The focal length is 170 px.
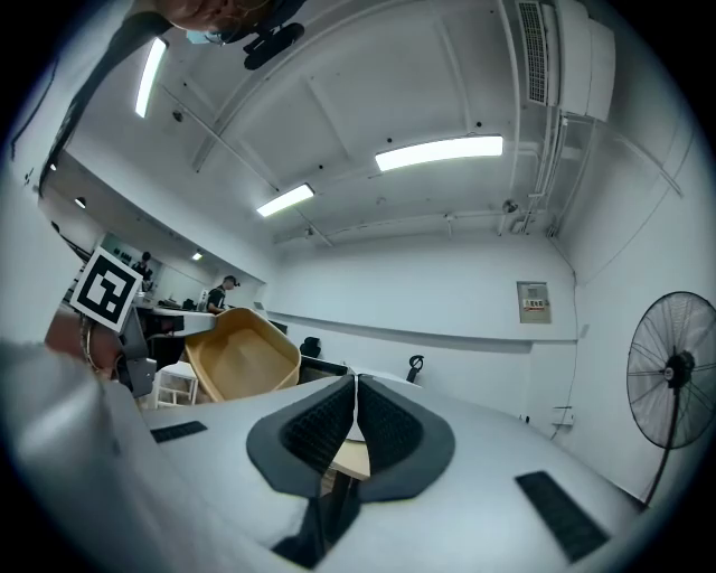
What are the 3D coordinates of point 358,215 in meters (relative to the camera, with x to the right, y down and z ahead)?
(0.004, -1.333, 2.915)

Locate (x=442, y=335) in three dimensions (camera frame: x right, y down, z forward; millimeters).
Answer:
(1092, 602, 2022)

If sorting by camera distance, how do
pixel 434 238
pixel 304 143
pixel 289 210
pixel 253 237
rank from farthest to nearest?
pixel 253 237, pixel 289 210, pixel 434 238, pixel 304 143

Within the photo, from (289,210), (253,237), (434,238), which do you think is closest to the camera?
(434,238)

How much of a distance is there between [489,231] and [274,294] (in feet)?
15.19

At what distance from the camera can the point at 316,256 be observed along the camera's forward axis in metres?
3.73

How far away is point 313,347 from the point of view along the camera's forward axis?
2852 millimetres

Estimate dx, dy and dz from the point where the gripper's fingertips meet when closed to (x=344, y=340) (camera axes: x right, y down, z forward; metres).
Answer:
(-0.232, 0.814, 2.639)

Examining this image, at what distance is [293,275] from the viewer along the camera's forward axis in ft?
12.66

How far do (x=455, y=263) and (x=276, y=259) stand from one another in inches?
162.61

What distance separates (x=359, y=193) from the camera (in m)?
2.51

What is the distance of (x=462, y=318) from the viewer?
1.97 m

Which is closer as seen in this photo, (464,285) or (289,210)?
(464,285)

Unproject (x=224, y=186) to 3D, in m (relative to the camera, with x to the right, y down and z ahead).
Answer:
(-2.728, -2.091, 2.583)

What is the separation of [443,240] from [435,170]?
3.514ft

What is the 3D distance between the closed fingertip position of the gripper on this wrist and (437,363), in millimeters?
2359

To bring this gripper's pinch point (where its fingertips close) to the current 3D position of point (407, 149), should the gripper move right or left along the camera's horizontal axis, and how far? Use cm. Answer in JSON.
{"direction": "right", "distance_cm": 47.4}

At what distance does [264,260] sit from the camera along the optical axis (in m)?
3.95

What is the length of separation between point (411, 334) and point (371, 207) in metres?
2.15

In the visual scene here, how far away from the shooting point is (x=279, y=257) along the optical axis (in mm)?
4285

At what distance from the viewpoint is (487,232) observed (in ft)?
7.24

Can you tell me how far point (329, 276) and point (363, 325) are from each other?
124.7cm

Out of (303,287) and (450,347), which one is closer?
(450,347)

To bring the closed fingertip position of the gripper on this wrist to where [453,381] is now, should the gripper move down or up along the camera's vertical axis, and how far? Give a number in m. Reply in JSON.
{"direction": "down", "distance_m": 1.121}

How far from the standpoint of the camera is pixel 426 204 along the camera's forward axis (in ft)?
7.74

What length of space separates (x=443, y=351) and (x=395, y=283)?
1213 mm
